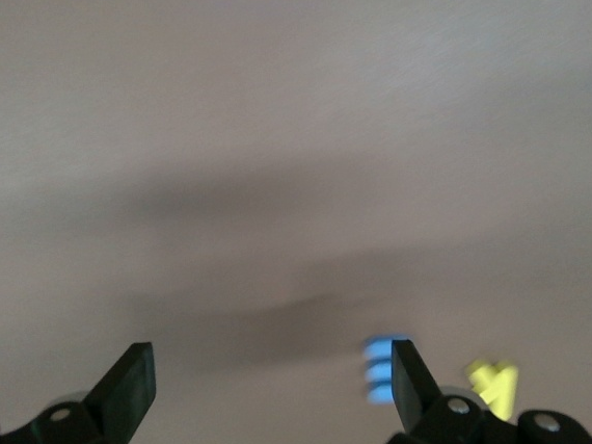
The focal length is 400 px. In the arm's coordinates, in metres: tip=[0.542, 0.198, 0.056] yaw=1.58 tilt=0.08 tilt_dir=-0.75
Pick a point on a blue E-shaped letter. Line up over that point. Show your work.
Blue E-shaped letter: pixel (380, 368)
Where the gripper would land: (286, 286)
Gap right in the picture: about 0.055 m
Gap up in the picture: about -0.052 m
Picture right, in the arm's axes = (cos(yaw), sin(yaw)) = (cos(1.58), sin(1.58)) = (-0.009, 1.000)
Picture up, in the arm's axes = (-sin(yaw), cos(yaw)) = (-1.000, -0.009)
Move = gap right * picture right + gap up * picture up = 0.055 * (-0.009, 1.000) + (-0.052) * (-1.000, -0.009) = (0.052, 0.055) m
Goal = tip + move = (0.542, 0.198) + (0.052, 0.055) = (0.594, 0.253) m
Distance to move = sqrt(0.052^2 + 0.055^2) = 0.076 m
Lined up before the move (within 0.02 m)? 0.076 >= 0.02, so no
